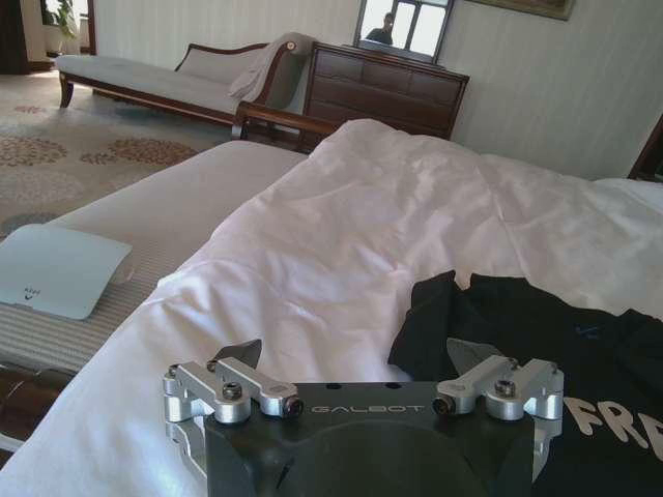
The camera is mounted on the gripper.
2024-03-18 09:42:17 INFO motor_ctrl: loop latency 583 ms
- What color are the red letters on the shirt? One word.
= White
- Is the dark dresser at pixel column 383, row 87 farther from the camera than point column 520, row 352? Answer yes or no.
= yes
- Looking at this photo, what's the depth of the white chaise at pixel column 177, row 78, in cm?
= 329.7
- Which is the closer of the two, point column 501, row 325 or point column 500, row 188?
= point column 501, row 325
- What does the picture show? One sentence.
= A robot gripper is over a bed with rumpled white bedding and a dark T-shirt, with a chaise and a wooden dresser in the background.
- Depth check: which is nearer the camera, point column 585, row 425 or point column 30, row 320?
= point column 585, row 425
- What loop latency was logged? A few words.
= 583 ms
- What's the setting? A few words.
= A bedroom or hotel room
